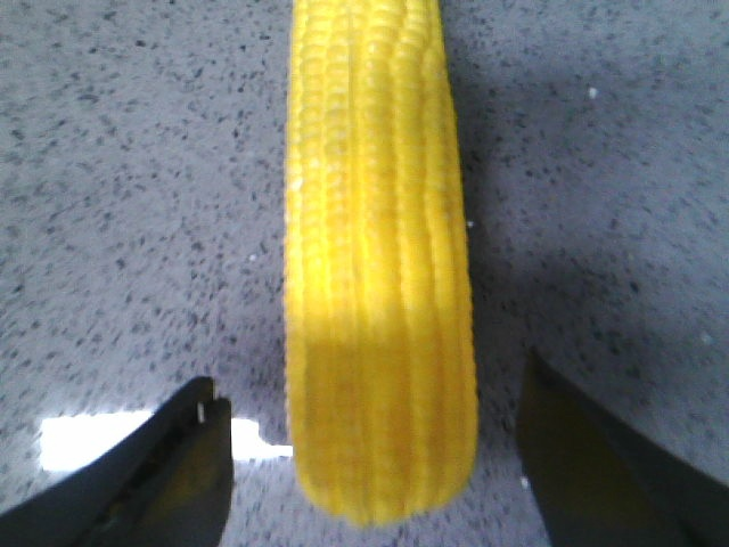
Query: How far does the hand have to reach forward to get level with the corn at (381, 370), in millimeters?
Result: about 20 mm
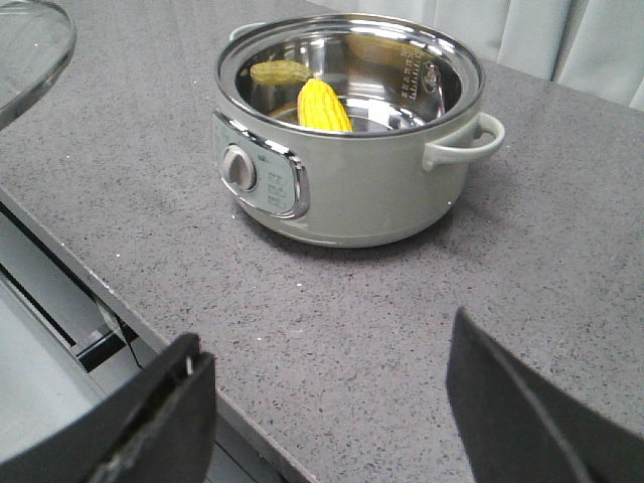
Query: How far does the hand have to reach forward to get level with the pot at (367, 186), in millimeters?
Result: about 278 mm
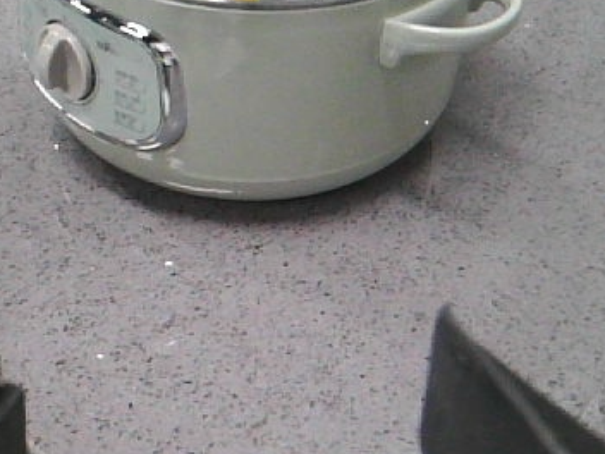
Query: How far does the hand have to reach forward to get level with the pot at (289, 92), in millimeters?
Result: about 277 mm
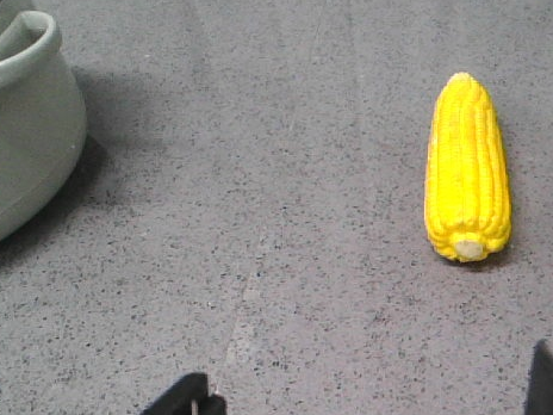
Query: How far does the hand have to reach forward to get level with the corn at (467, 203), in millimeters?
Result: about 229 mm
